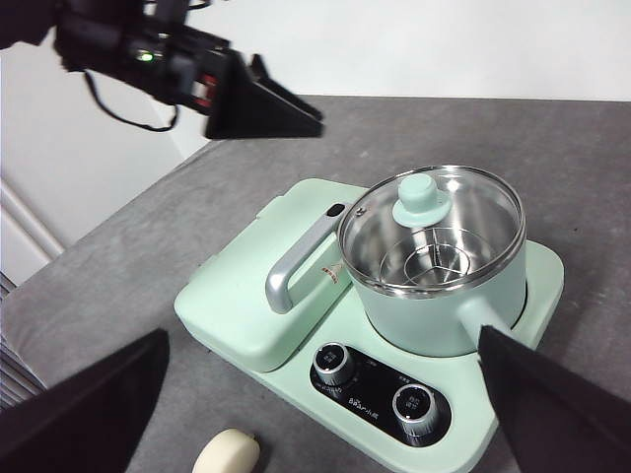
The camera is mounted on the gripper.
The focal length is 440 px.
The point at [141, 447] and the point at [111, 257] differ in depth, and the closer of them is the point at [141, 447].
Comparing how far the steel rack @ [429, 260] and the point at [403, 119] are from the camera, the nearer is the steel rack @ [429, 260].
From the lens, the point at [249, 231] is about 558 millimetres away.
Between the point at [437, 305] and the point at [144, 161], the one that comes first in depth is the point at [437, 305].
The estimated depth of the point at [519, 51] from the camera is 710 millimetres.
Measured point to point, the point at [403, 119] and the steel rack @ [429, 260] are 484 millimetres apart.
